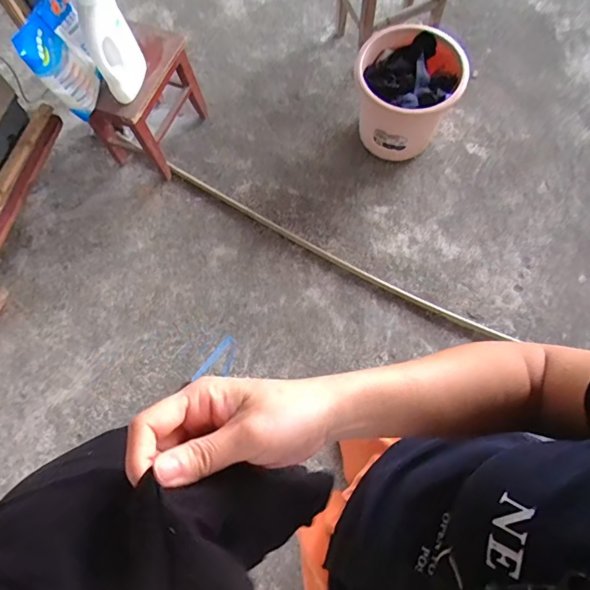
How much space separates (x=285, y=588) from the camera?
118.1cm

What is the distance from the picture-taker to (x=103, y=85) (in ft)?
3.949

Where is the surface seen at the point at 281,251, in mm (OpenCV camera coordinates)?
(-44, -146, 1485)

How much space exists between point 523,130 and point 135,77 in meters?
1.400

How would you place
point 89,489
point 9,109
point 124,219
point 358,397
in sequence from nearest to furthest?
point 89,489 < point 358,397 < point 9,109 < point 124,219

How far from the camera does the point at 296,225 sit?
1502 millimetres

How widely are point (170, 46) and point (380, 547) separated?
4.627 feet

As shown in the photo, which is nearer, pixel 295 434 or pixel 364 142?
pixel 295 434

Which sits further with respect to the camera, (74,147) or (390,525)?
(74,147)

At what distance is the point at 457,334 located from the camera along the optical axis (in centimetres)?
138.0

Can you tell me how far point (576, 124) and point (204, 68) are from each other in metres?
1.414

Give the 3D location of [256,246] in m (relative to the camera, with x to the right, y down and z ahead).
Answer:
(-0.131, -0.165, 1.493)

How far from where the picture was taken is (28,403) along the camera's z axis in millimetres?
1369

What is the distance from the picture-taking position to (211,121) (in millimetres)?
1617

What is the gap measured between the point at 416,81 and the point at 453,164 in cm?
33.8

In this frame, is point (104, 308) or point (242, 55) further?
point (242, 55)

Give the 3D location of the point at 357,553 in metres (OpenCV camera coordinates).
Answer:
(0.054, 0.222, 0.379)

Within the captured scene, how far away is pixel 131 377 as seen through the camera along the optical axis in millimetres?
1370

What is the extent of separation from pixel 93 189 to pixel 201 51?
687 mm

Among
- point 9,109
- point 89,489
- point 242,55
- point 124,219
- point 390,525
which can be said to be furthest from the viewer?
point 242,55

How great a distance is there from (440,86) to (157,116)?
1.016 m

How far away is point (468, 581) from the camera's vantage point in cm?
24.9

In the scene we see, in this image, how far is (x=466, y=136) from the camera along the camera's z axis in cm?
168.5
